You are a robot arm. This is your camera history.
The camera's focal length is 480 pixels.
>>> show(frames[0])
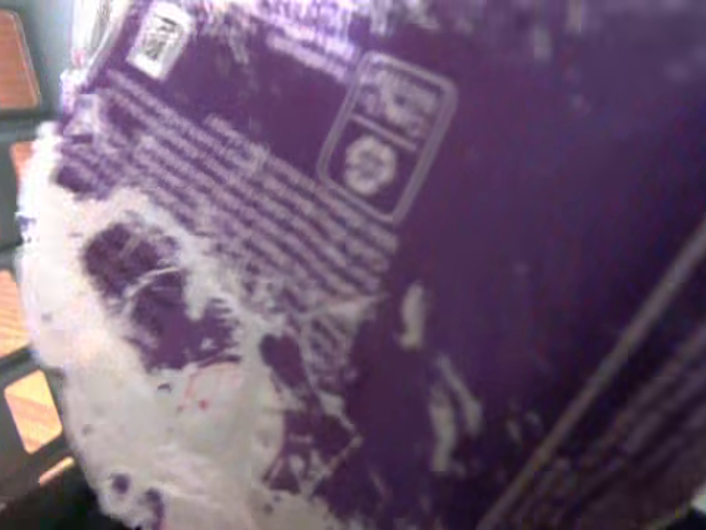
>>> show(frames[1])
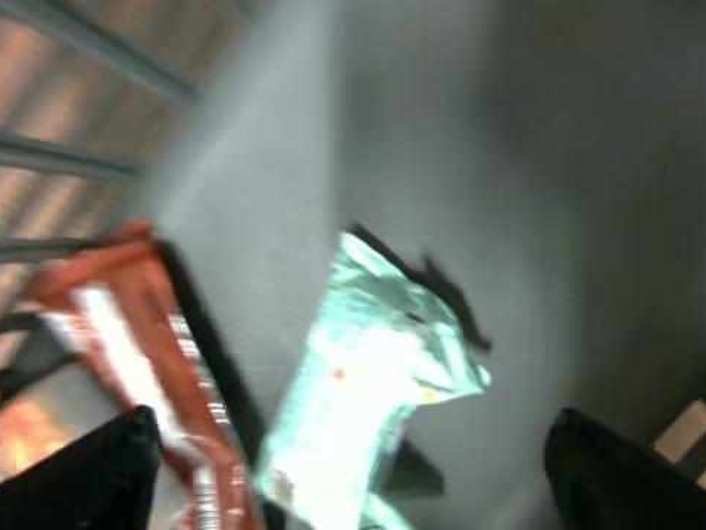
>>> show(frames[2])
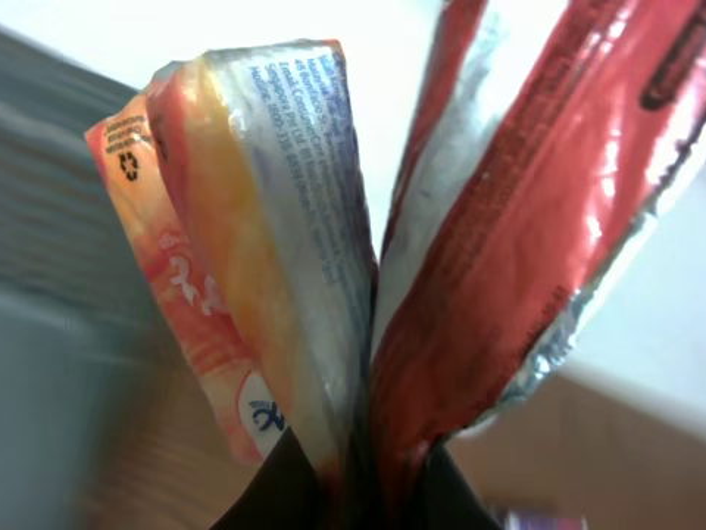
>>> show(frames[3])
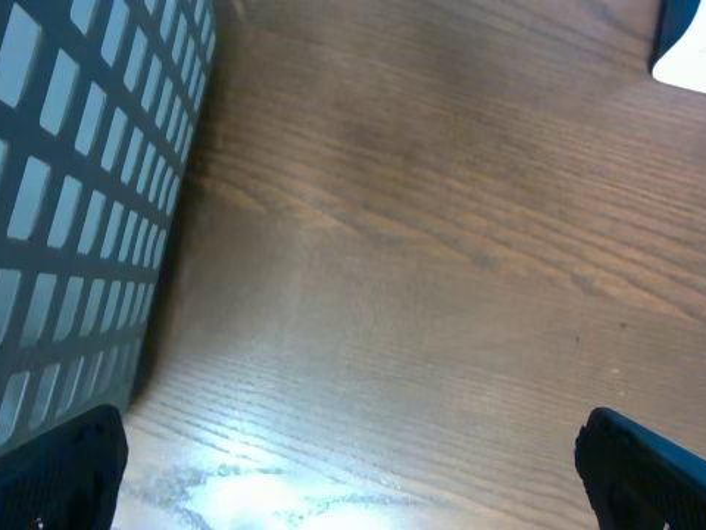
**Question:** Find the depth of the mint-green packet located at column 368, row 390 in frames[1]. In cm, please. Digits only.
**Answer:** 16.6

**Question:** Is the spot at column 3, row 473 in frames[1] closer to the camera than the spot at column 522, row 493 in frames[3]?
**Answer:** Yes

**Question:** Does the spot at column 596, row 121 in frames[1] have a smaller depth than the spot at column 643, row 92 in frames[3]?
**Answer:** Yes

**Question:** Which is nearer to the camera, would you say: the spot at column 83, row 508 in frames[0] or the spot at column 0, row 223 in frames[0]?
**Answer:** spot at column 83, row 508 in frames[0]

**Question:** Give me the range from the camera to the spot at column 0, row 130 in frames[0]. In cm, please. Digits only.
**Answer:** 13.8

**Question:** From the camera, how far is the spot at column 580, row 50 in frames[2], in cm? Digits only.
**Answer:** 6.6

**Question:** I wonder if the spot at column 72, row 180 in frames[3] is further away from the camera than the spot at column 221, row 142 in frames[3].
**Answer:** No

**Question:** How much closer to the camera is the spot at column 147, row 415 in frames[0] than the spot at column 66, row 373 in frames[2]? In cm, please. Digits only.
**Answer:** 37.5

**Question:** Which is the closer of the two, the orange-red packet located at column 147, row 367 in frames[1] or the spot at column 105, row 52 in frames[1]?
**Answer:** spot at column 105, row 52 in frames[1]

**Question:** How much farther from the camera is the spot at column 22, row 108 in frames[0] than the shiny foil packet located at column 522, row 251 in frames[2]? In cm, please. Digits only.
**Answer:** 7.6

